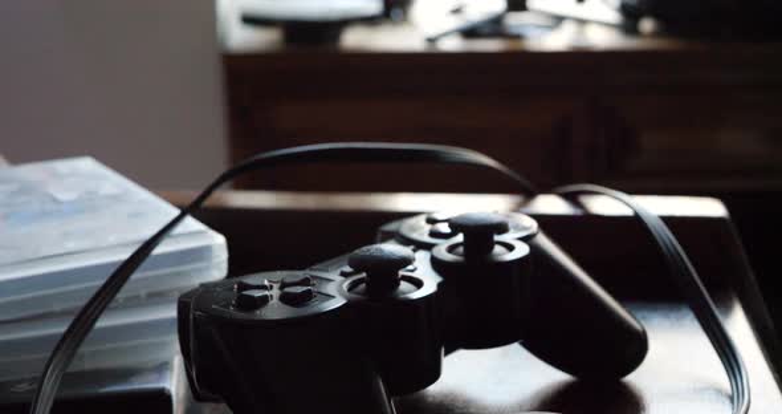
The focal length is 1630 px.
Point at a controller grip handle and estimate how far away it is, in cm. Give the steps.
Position in the image: (578, 320)
Endpoints: (528, 242), (623, 376)
Apparent size = √((623 − 528)² + (376 − 242)²) = 164 px
Physical size ≈ 5.2 cm
Depth = focal length × physical size / apparent size = 1630 × 5.2 / 164 = 51.7 cm
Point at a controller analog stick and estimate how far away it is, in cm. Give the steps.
Position in the image: (381, 266)
Endpoints: (347, 264), (414, 260)
Apparent size = √((414 − 347)² + (264 − 260)²) = 67 px
Physical size ≈ 1.9 cm
Depth = focal length × physical size / apparent size = 1630 × 1.9 / 67 = 46.2 cm
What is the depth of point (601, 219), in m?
0.606
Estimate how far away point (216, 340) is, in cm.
44.8
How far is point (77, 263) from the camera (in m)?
0.516
